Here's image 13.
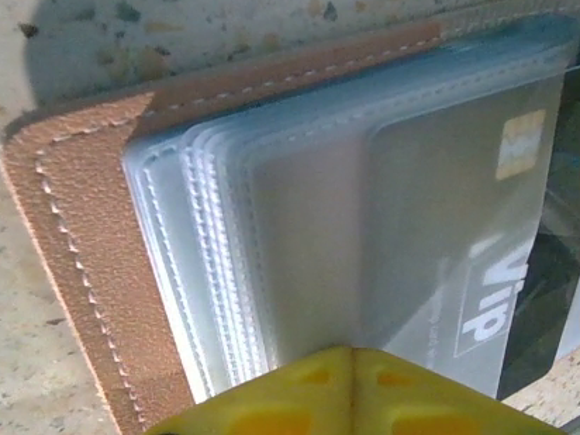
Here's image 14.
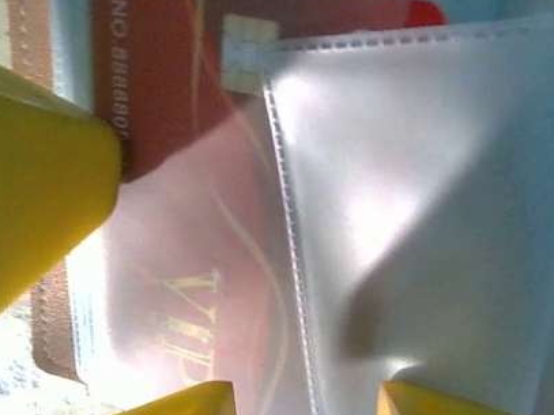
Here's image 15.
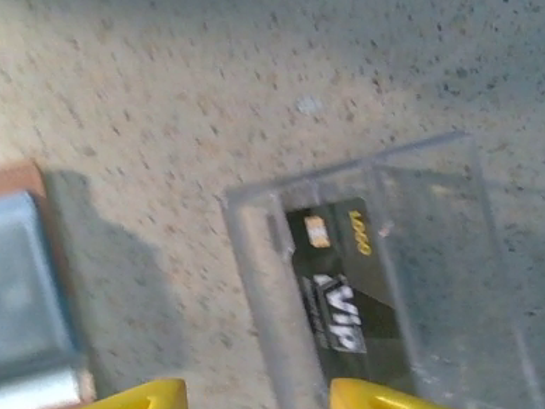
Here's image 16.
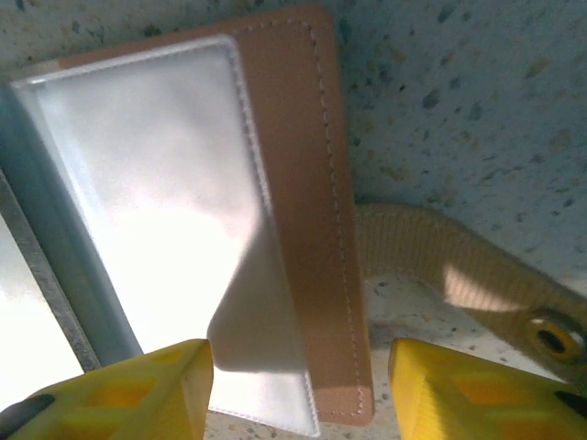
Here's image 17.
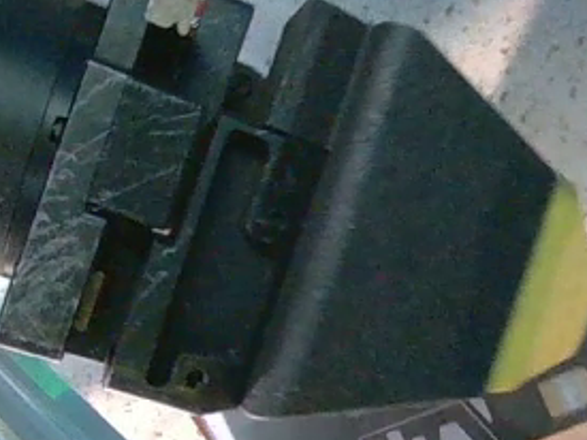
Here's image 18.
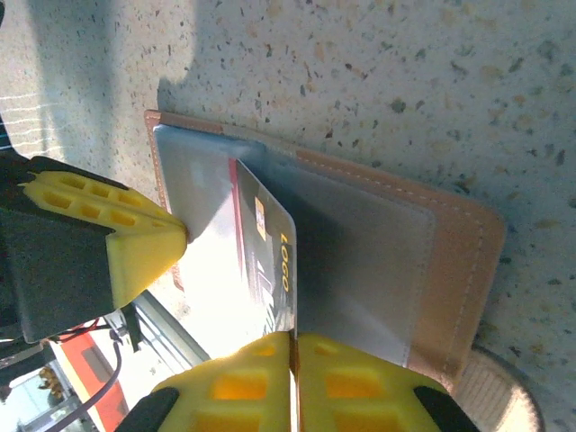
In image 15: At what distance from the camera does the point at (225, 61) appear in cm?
23 cm

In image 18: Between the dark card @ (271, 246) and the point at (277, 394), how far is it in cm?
5 cm

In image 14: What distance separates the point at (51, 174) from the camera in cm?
7 cm

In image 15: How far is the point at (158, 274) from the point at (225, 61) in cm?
10 cm

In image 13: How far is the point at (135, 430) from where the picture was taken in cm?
9 cm

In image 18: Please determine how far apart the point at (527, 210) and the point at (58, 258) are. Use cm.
14 cm

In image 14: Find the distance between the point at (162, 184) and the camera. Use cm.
10 cm

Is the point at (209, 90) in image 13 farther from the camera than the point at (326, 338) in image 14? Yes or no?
no

